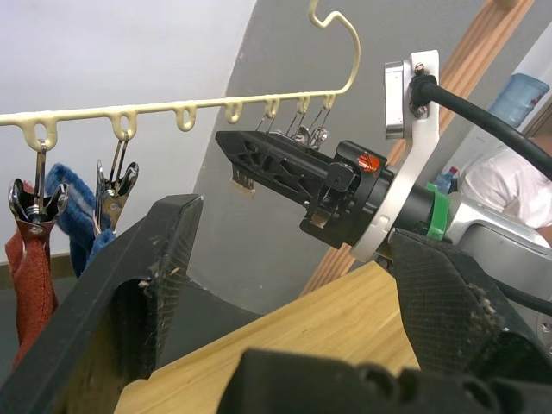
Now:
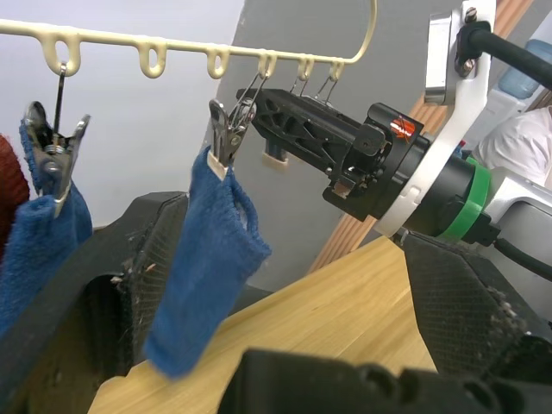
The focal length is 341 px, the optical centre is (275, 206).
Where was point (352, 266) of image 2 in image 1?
[341, 290]
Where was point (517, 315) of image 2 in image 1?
on the gripper
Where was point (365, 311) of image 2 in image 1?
[353, 334]
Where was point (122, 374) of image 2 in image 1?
on the gripper
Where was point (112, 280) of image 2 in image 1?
on the gripper
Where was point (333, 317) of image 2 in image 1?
[322, 339]
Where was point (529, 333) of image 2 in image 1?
on the gripper
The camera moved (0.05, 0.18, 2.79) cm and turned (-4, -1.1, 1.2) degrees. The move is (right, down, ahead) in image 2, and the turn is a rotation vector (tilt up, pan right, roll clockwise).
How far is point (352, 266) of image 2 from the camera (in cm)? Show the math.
Match in image 1: (341, 290)
Lens distortion: small
Without the rotation = (341, 290) rotated by (4, 1.1, -1.2) degrees = (348, 264)
Disparity in x = 348 − 352 = -4 px, too small to triangulate
Estimated depth ≈ 53.8 cm
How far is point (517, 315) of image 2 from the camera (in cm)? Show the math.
Match in image 1: it moves with the camera, so can't triangulate
Estimated depth ≈ 6.5 cm
